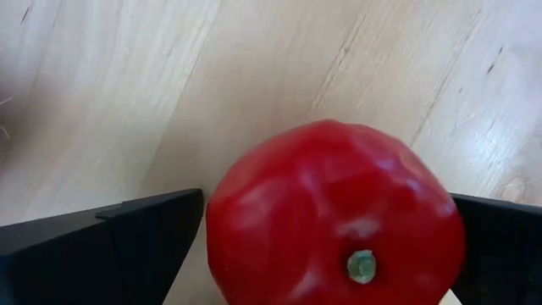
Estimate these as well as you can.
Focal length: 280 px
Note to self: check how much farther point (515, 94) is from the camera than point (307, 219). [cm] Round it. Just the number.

6

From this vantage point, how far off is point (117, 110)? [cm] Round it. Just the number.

11

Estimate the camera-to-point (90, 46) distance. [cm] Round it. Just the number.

10

